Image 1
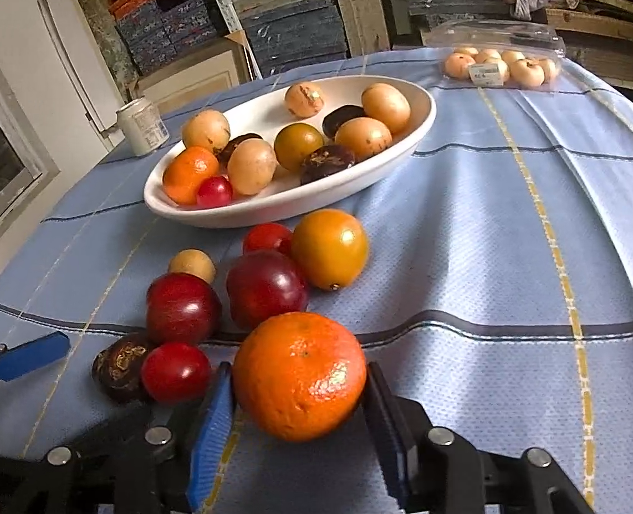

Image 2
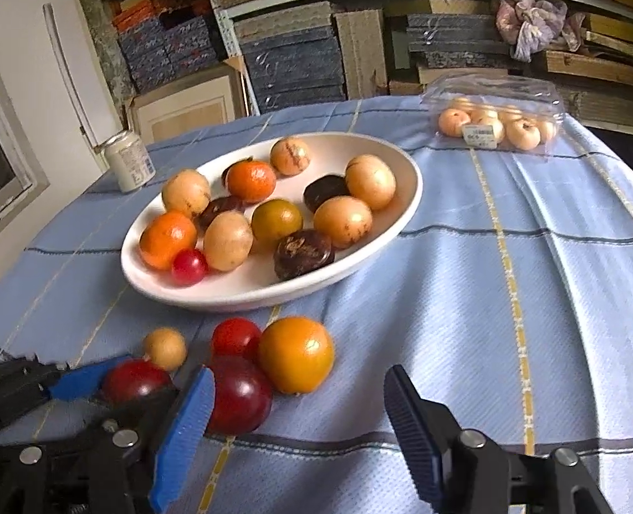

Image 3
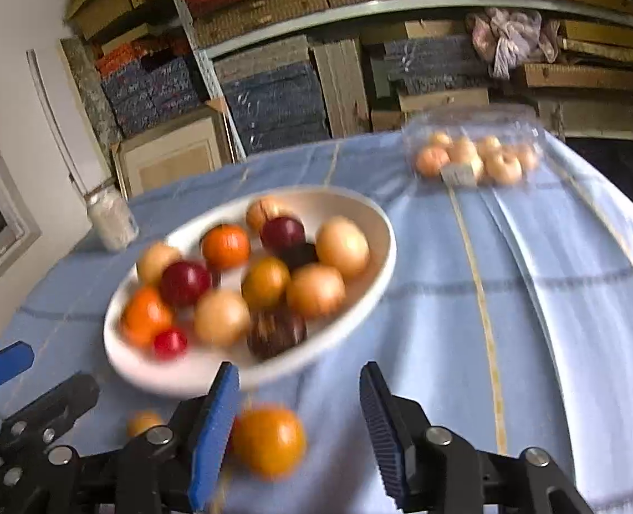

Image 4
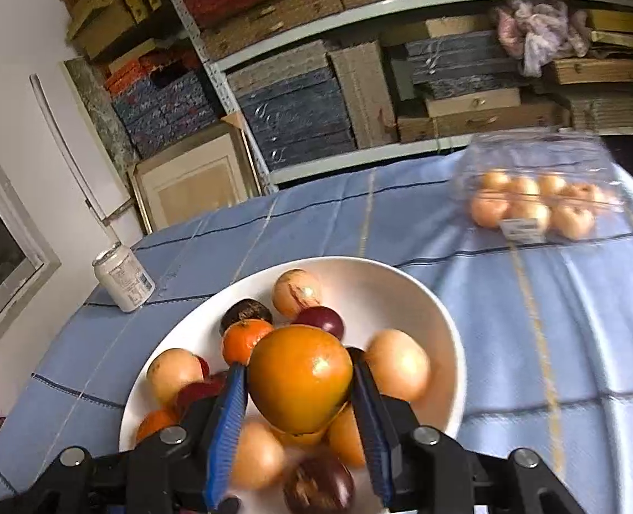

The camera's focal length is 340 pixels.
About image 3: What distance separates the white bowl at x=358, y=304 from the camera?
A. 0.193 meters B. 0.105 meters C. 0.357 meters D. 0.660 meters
A.
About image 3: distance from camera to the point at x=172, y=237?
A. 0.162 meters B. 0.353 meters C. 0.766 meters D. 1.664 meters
B.
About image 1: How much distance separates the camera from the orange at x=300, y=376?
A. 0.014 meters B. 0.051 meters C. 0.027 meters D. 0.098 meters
D.
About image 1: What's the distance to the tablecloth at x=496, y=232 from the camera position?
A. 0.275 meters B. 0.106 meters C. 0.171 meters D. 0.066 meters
C.
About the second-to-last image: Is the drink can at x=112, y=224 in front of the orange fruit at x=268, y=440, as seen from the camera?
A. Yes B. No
B.
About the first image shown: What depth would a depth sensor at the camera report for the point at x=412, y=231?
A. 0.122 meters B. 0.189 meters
B.
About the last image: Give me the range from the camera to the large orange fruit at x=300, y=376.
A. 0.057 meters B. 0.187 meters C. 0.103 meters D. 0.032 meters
C.
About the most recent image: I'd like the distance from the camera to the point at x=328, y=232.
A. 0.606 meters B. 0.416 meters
B.
